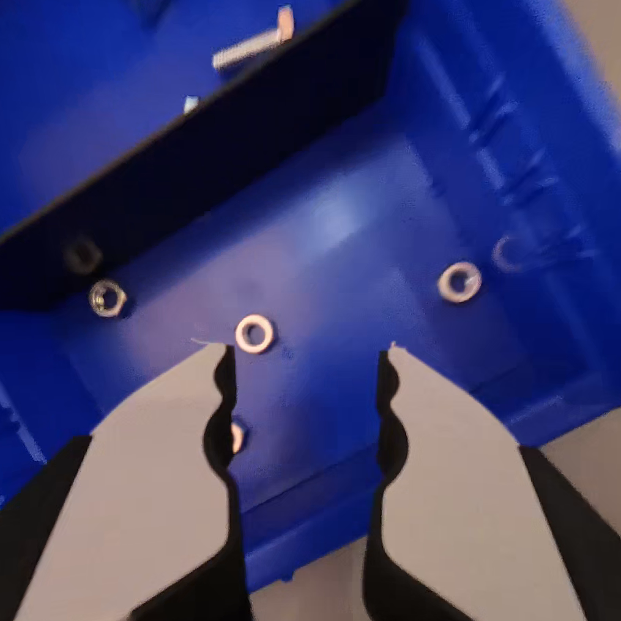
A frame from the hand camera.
Looking at this photo, what's the depth of the hex nut located at (107,298)? A rough figure will do.

235 mm

Please give distance of the spot at pixel (401,96) from the blue bin located at (549,68). A rough figure will do.

86 mm

What's nearer the camera in this picture, the black divider located at (167,176) or the blue bin located at (549,68)?

the blue bin

Check the photo: how much farther is the spot at pixel (36,314) than the spot at pixel (508,449)? A rough figure will do.

141 mm

Which is the far one, the spot at pixel (401,96) or the spot at pixel (413,550)?

the spot at pixel (401,96)

